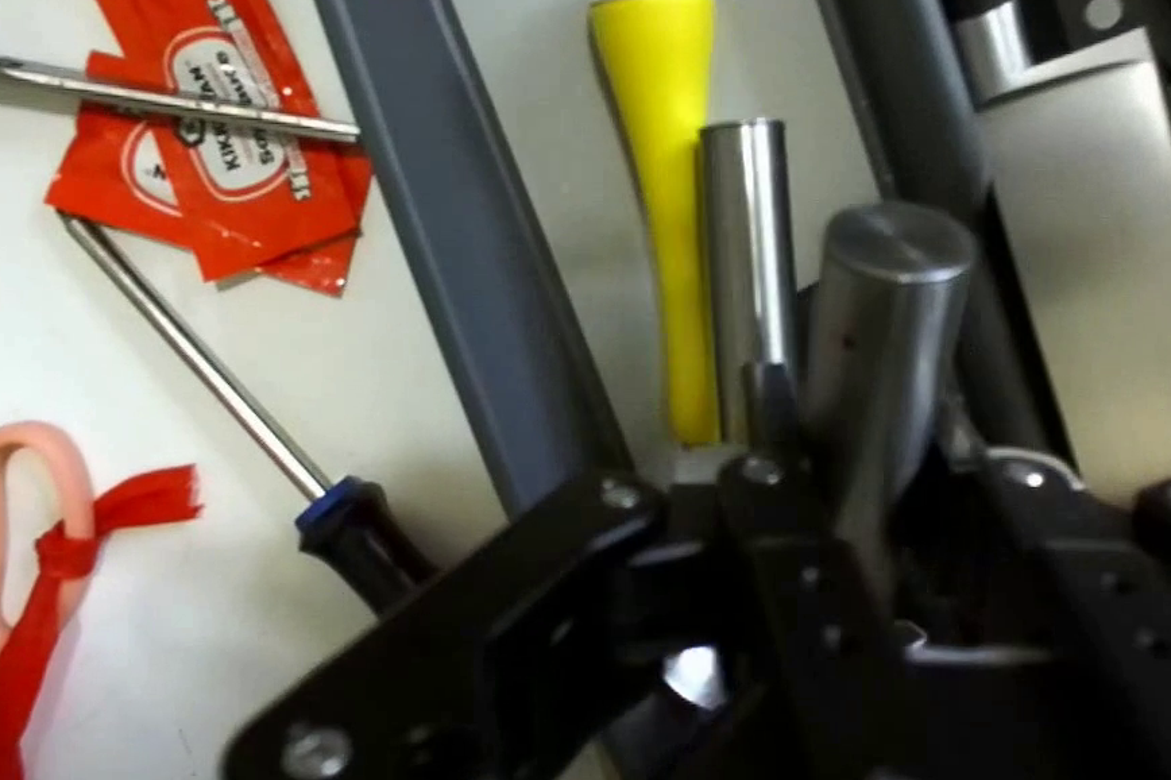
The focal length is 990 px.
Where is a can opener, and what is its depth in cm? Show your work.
Pixel: (896, 296)
Edge pixels: (804, 384), (937, 412)
Apparent size = √((937 − 804)² + (412 − 384)²) = 136 px
Actual size ≈ 1.8 cm
Distance from the camera = focal length × actual size / apparent size = 990 × 1.8 / 136 = 13.1 cm
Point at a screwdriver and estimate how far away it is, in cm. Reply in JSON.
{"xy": [203, 363], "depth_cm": 26.4}
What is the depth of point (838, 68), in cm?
24.4
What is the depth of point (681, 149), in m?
0.217
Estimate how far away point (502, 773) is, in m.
0.089
